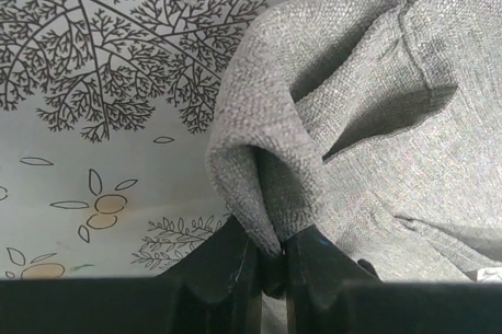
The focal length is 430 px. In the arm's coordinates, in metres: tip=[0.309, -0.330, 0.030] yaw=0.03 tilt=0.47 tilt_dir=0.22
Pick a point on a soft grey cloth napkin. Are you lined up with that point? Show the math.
Soft grey cloth napkin: at (413, 121)
Going straight down, the gripper lands at: (260, 183)
Gap right in the image ≈ 0.065 m
Gap up in the image ≈ 0.007 m
Image right, in the arm's axes = (cos(yaw), sin(yaw)) = (cos(0.03), sin(0.03)) = (1.000, 0.030)
Image up, in the arm's axes = (-sin(yaw), cos(yaw)) = (-0.030, 1.000)
Move = gap right × image right + gap up × image up = 0.065 × (1.000, 0.030) + 0.007 × (-0.030, 1.000) = (0.065, 0.009) m
Target = tip + move = (0.309, -0.330) + (0.065, 0.009) = (0.374, -0.321) m
Distance to move = √(0.065² + 0.009²) = 0.066 m
Lined up (within 0.02 m)? 0.066 ≥ 0.02, so no
